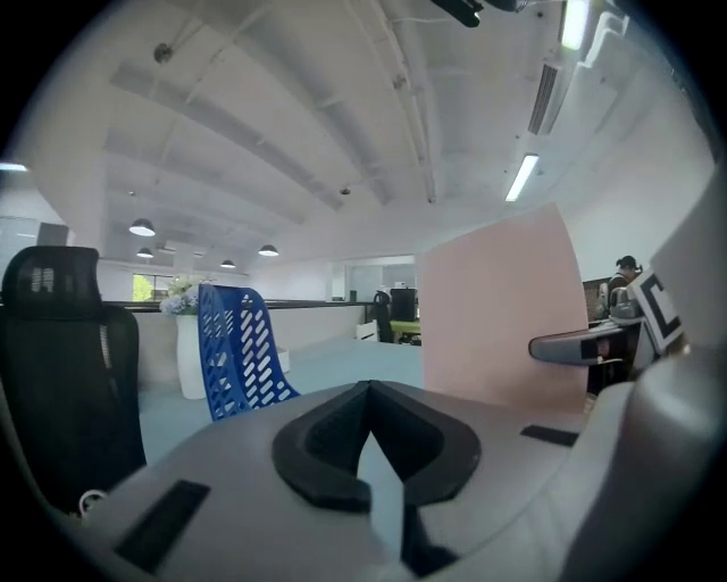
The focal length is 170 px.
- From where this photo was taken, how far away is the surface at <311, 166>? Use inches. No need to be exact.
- 110 inches
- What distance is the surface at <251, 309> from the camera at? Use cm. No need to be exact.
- 28 centimeters
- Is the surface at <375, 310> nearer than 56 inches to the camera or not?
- no
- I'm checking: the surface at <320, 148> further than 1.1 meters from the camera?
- yes
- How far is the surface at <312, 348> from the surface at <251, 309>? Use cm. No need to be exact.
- 74 centimeters
